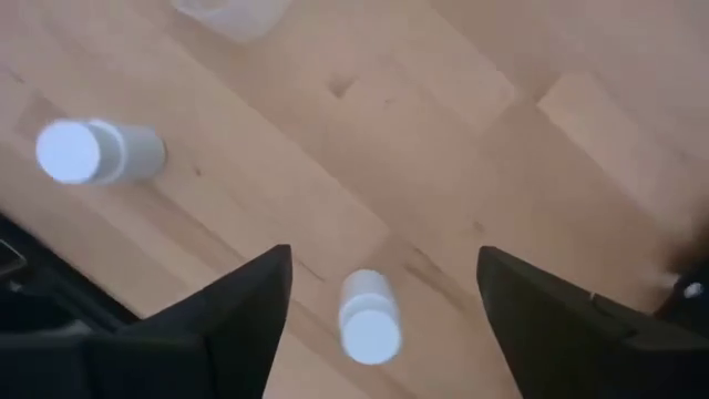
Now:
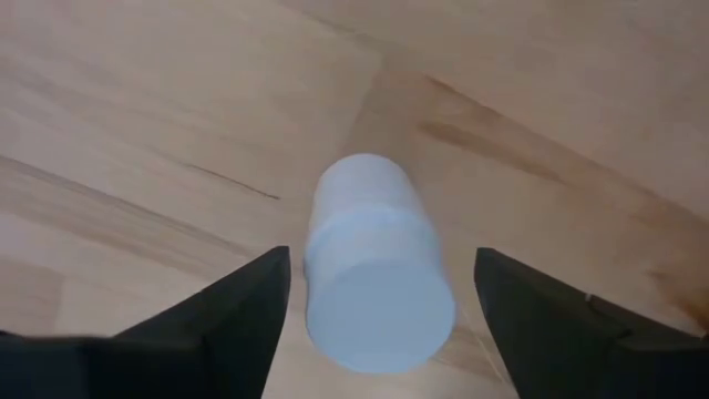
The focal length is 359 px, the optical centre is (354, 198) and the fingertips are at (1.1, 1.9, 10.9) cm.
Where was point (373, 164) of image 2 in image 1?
[374, 275]
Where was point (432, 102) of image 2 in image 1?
[409, 255]
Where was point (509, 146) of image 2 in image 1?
[443, 287]
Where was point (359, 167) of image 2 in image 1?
[371, 276]
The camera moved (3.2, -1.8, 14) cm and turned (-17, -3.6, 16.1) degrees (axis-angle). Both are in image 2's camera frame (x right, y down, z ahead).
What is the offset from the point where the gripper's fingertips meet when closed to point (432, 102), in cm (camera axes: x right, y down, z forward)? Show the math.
Match in image 1: (409, 255)
Lens distortion: small
With the camera's turn undone = (409, 255) rotated by (17, 3.6, -16.1) degrees = (431, 128)
Shift in y = 128 - 102 = 26 px
Pixels from centre = 128 - 198 = -70 px
Depth = (focal length * move down - pixels from centre * move ahead) / shift = (359 * (-1.8) - (-70) * 14) / 26 = (-646.2 - (-980)) / 26 = 333.8 / 26 = 12.8 cm
Right of the camera = (x - centre x) * depth / focal length = (432 - 354) * 12.8 / 359 = 2.8 cm
Down from the camera = (y - centre y) * depth / focal length = (102 - 198) * 12.8 / 359 = -3.4 cm
From the fingertips = (right, down, depth) - fingertips = (2.8, -3.4, 12.8) - (1.1, 1.9, 10.9) = (1.7, -5.3, 1.9) cm
Between the fingers? no
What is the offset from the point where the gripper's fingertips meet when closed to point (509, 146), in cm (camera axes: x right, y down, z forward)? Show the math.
Match in image 1: (443, 287)
Lens distortion: small
With the camera's turn undone = (443, 287) rotated by (17, 3.6, -16.1) degrees = (472, 149)
Shift in x = 472 - 509 = -37 px
Pixels from centre = 472 - 354 = 118 px
Depth = (focal length * move right - pixels from centre * move ahead) / shift = (359 * 3.2 - 118 * 14) / (-37) = (1148.8 - 1652) / (-37) = -503.2 / (-37) = 13.6 cm
Right of the camera = (x - centre x) * depth / focal length = (509 - 354) * 13.6 / 359 = 5.9 cm
Down from the camera = (y - centre y) * depth / focal length = (146 - 198) * 13.6 / 359 = -2.0 cm
From the fingertips = (right, down, depth) - fingertips = (5.9, -2.0, 13.6) - (1.1, 1.9, 10.9) = (4.8, -3.9, 2.7) cm
Between the fingers? no
